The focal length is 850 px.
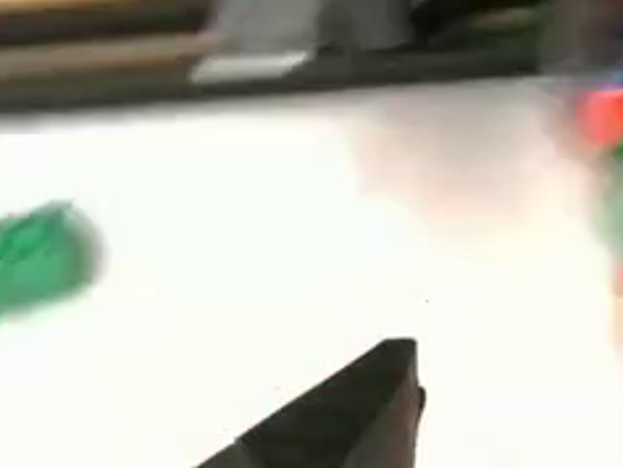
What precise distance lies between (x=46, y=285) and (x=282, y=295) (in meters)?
0.095

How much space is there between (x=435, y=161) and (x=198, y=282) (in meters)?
0.106

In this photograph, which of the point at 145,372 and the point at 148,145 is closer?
the point at 145,372

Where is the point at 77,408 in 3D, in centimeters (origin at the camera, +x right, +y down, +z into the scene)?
(-8.1, 6.2, 32.4)

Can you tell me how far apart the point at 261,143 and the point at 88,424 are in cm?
13.8

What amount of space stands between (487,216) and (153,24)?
0.680 ft

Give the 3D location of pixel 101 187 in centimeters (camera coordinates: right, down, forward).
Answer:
(-8.9, -2.0, 39.5)

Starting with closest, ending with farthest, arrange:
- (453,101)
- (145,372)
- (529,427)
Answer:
(529,427) < (145,372) < (453,101)

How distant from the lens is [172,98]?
0.419 metres

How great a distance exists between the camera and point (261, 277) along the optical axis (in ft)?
1.107

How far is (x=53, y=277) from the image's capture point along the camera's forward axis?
1.163 feet

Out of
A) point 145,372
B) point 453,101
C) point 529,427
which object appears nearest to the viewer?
point 529,427

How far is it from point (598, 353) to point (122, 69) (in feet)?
0.867

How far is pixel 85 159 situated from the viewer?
1.343 feet

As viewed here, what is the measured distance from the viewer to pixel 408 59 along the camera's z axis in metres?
0.375

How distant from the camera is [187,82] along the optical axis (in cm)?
40.7

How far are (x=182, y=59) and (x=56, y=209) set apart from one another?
0.331 feet

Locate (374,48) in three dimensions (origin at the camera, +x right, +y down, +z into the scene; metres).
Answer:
(0.029, -0.082, 0.377)

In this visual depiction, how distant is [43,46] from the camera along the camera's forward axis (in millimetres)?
460

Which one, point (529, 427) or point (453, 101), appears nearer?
point (529, 427)

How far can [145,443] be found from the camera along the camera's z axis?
306mm

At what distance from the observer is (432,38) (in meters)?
0.381
